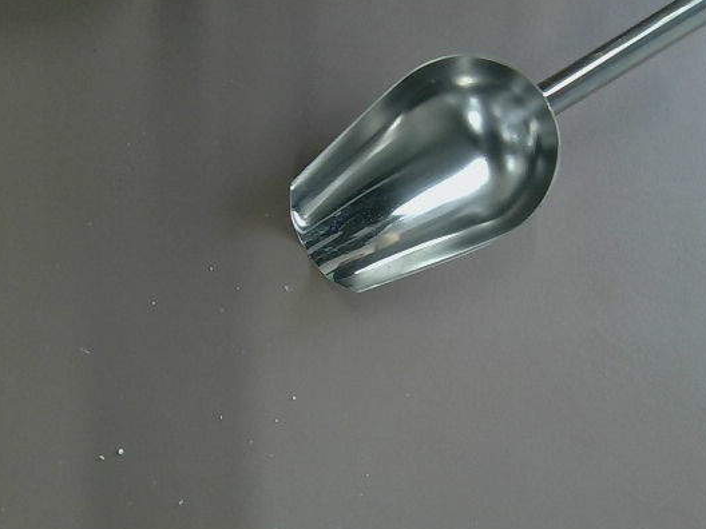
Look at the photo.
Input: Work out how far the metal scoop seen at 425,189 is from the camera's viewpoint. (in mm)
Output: 326mm
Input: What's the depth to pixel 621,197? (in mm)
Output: 353mm
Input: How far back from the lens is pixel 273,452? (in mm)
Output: 352mm
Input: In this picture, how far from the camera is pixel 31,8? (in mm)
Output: 352mm
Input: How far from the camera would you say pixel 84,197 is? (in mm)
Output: 352mm
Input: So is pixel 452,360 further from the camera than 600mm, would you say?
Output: no
